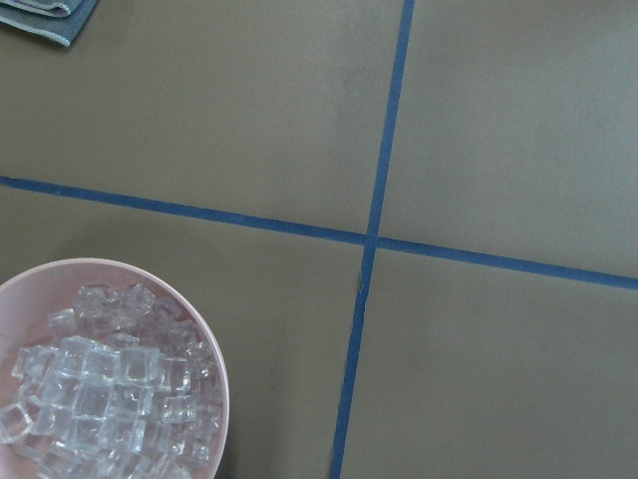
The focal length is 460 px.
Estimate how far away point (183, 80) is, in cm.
44.0
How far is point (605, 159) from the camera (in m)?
0.42
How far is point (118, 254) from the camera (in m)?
0.42
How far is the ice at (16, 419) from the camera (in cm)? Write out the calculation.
Actual size ≈ 2.7 cm
Edges: (16, 403), (16, 440)
Size in pixels = 440 − 403 = 37 px
Distance = focal length × actual size / size in pixels = 460 × 2.7 / 37 = 33.6 cm
